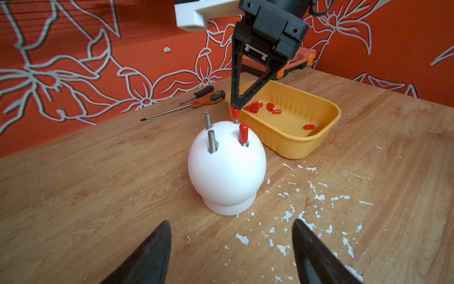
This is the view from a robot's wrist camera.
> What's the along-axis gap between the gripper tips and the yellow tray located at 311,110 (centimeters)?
31.9 cm
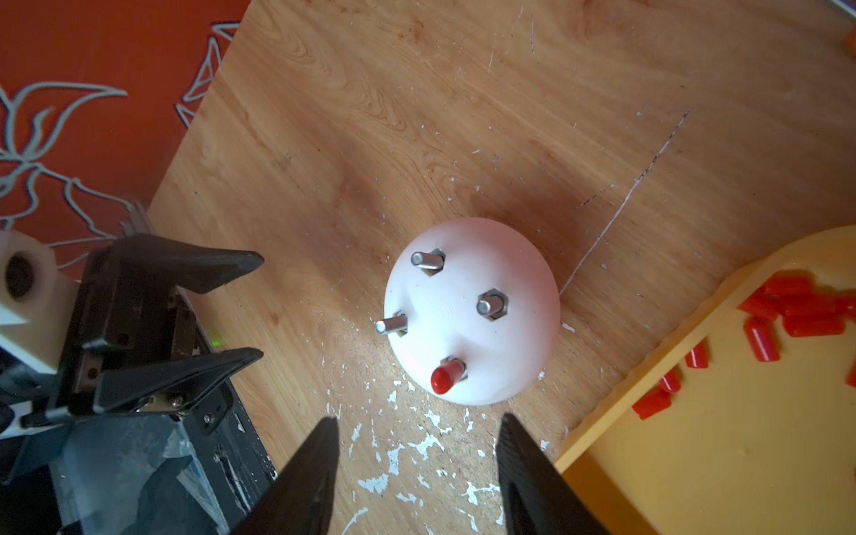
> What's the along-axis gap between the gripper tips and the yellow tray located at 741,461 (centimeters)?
5.9 cm
